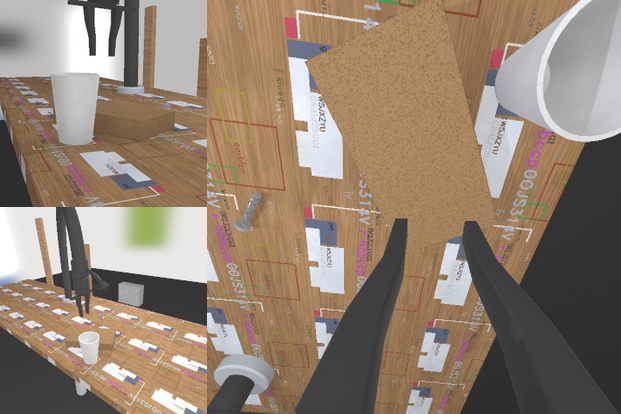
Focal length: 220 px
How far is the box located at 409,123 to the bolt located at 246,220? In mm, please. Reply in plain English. From the box located at 409,123 to the bolt located at 246,220 it is 211 mm.
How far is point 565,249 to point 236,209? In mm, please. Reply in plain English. From point 565,249 to point 236,209 it is 1647 mm.
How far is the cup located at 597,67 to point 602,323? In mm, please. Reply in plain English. From the cup located at 597,67 to point 602,323 it is 2270 mm.
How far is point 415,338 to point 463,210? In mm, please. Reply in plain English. From point 415,338 to point 463,210 it is 253 mm.
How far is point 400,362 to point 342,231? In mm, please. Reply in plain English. From point 400,362 to point 342,231 it is 275 mm.
